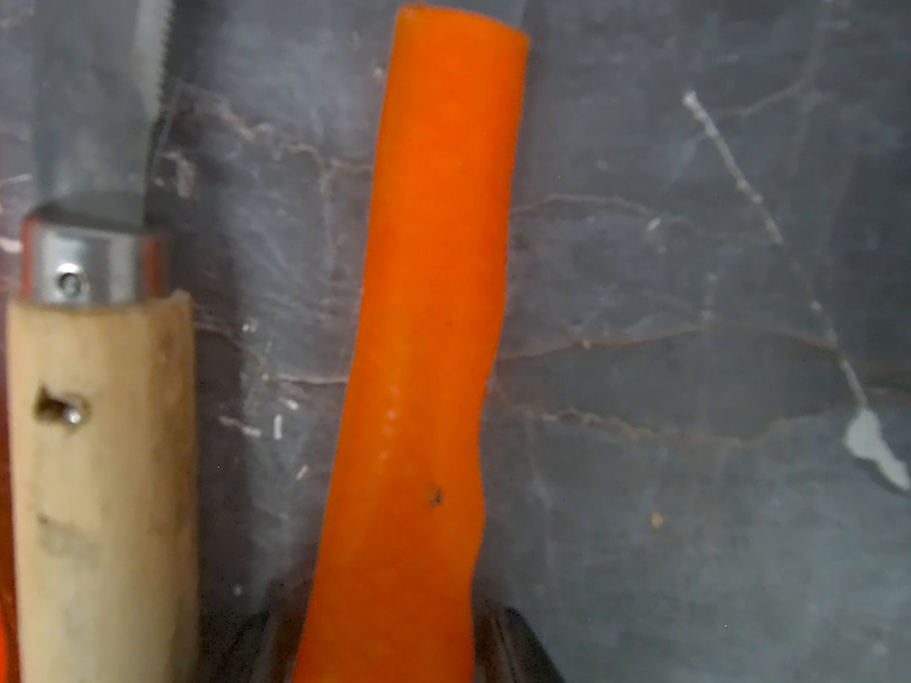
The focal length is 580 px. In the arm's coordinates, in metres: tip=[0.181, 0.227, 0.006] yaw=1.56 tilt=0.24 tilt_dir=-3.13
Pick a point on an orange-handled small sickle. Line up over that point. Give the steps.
Orange-handled small sickle: pixel (382, 671)
Going straight down, the gripper lands at: (392, 644)
Gap right in the image ≈ -0.001 m
Gap up in the image ≈ 0.009 m (measured parallel to the ground, though from here the point appears below the landing spot)
Image right, in the arm's axes = (cos(yaw), sin(yaw)) = (cos(1.56), sin(1.56)) = (0.011, 1.000)
Image up, in the arm's axes = (-sin(yaw), cos(yaw)) = (-1.000, 0.011)
Move = gap right * image right + gap up * image up = -0.001 * (0.011, 1.000) + 0.009 * (-1.000, 0.011) = (-0.009, -0.001) m
New position = tip + move = (0.181, 0.227) + (-0.009, -0.001) = (0.172, 0.226) m
Length of the move = sqrt((-0.009)^2 + (-0.001)^2) = 0.009 m
Already lined up (within 0.02 m)? 0.009 < 0.02, so yes
